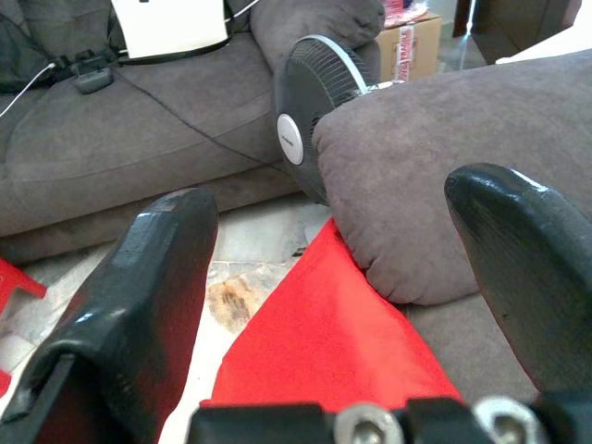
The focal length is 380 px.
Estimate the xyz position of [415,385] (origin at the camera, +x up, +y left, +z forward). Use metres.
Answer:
(-0.150, -0.108, 0.332)

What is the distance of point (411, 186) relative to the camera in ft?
1.265

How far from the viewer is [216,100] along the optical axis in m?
0.890

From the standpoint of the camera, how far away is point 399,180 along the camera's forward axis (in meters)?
0.390

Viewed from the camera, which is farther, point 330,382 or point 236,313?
point 236,313

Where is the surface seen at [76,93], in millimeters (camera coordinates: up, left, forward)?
(313, 554, 951)

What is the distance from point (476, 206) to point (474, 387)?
0.336 m

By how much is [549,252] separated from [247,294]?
3.129 ft

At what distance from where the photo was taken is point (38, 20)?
1.137 meters

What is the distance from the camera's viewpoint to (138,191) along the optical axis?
3.140 ft

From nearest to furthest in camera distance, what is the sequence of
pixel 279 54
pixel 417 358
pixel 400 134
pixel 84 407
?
pixel 84 407, pixel 417 358, pixel 400 134, pixel 279 54

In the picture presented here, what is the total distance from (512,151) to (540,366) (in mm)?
380

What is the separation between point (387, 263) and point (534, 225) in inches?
12.94

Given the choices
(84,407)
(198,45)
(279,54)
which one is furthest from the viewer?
(198,45)

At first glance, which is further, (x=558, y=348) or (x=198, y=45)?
(x=198, y=45)

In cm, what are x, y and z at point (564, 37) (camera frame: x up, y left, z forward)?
(48.4, -73.1, 100.8)

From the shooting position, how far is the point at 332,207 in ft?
1.479

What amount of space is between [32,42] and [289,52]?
890 mm

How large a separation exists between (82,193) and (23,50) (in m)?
0.547

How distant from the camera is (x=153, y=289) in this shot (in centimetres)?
6.0

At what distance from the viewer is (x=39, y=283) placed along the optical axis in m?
1.071

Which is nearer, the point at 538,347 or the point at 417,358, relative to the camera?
the point at 538,347

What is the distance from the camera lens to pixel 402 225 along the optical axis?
381 millimetres
